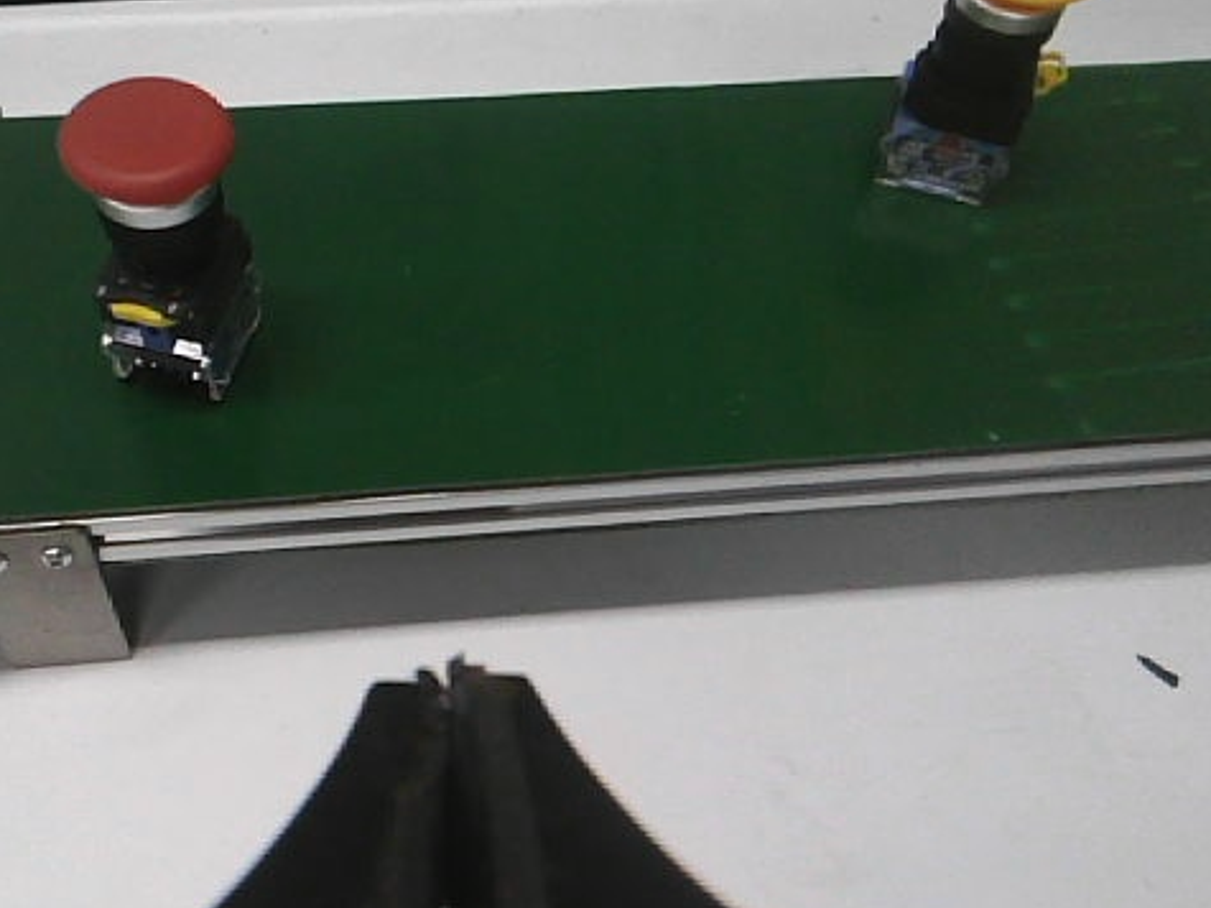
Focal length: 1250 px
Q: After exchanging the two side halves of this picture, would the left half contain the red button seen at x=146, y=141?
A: no
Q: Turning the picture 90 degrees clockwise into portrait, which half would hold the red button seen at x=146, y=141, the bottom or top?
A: top
